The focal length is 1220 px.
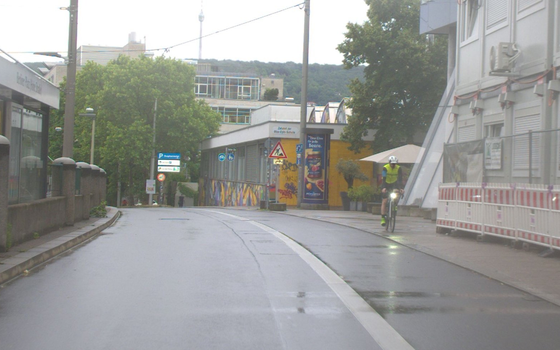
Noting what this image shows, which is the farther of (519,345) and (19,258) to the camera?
(19,258)

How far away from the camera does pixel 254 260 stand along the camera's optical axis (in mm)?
17895

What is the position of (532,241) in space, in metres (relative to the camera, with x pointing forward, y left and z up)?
(21.04, -4.33, -1.13)

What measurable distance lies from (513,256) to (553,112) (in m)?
2.97

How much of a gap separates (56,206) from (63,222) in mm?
1347

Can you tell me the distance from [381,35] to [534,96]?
3983 cm

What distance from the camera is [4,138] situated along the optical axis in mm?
16383

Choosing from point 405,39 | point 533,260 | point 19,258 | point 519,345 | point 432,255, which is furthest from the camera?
point 405,39

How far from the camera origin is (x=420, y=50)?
60395mm

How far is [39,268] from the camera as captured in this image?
51.5ft

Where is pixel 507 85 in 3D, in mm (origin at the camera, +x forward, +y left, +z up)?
(23647, -4404, 1719)

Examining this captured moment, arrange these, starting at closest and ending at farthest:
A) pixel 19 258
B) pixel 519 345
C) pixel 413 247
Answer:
pixel 519 345, pixel 19 258, pixel 413 247

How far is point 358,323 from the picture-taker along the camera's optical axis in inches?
433

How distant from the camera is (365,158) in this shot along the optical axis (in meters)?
56.6

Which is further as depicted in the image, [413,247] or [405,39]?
[405,39]

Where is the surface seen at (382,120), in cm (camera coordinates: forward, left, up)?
(6296, -531, 279)

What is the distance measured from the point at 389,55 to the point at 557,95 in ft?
137

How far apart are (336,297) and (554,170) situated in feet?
27.9

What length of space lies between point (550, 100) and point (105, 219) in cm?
1224

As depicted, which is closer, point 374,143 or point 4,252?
point 4,252

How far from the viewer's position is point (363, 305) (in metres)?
12.2

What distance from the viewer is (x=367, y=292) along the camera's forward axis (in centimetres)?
1347

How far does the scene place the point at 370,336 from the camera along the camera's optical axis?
9971 mm
